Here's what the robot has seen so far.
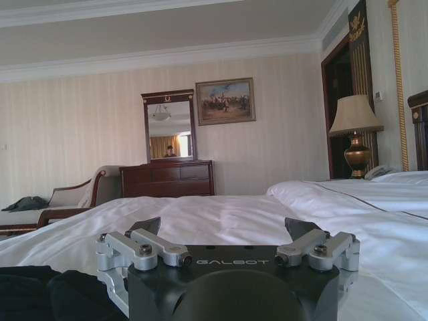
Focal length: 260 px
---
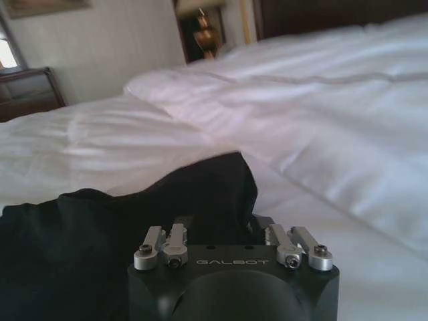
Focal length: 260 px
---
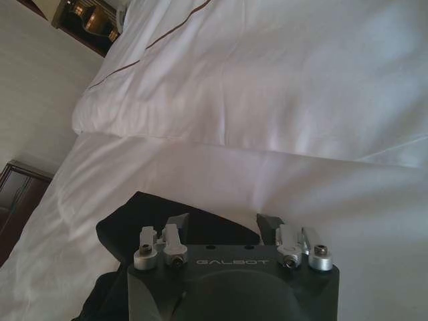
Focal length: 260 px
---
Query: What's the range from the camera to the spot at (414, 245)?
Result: 0.13 metres
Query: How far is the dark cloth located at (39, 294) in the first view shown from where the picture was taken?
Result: 0.40 metres
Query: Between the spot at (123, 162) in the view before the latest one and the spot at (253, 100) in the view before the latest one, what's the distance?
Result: 0.25 metres
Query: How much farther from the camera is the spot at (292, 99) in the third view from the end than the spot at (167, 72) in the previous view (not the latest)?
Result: 2.50 metres
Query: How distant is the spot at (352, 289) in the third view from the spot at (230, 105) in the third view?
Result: 0.17 metres
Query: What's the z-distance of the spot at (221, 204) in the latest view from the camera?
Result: 0.24 metres
